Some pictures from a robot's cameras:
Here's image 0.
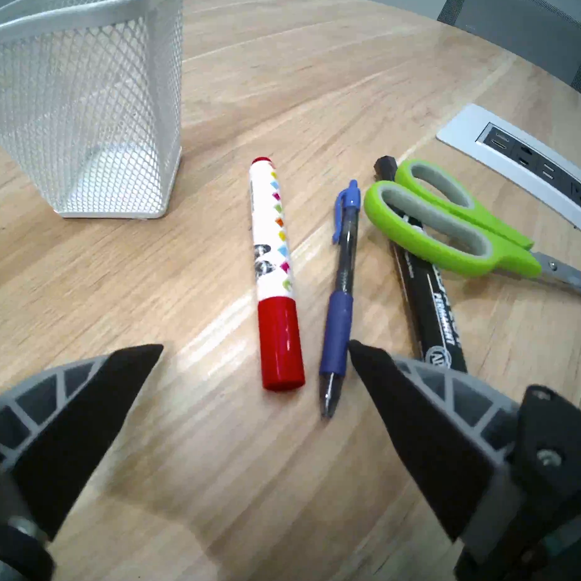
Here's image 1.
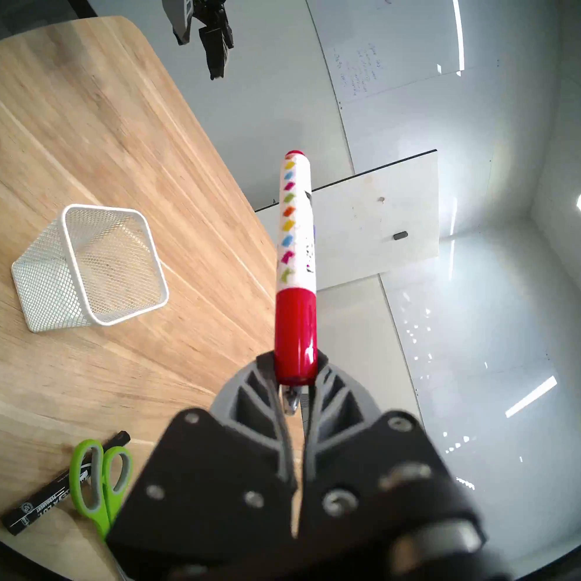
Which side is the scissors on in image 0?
right
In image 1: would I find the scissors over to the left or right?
left
